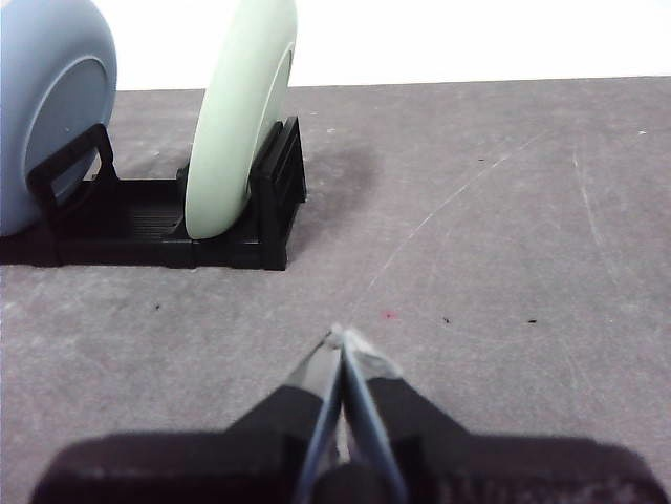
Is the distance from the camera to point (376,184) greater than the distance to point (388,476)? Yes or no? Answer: Yes.
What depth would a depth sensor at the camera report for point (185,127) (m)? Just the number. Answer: 0.626
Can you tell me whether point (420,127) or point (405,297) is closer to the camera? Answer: point (405,297)
